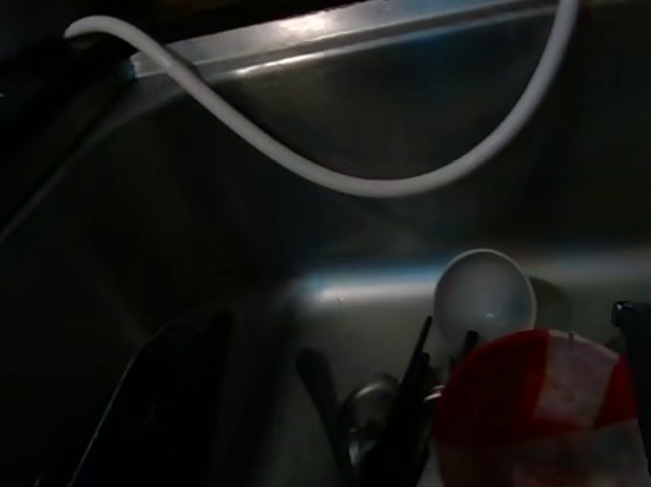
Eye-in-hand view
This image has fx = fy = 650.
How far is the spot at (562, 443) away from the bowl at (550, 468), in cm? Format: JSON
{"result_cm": 1.6}
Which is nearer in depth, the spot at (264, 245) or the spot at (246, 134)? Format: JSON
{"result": "spot at (246, 134)"}
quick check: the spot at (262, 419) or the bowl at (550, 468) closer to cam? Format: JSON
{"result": "bowl at (550, 468)"}
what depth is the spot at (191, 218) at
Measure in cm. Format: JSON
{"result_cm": 43.7}
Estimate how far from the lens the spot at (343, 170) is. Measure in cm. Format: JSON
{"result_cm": 43.7}
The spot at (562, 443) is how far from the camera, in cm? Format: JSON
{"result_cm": 37.0}
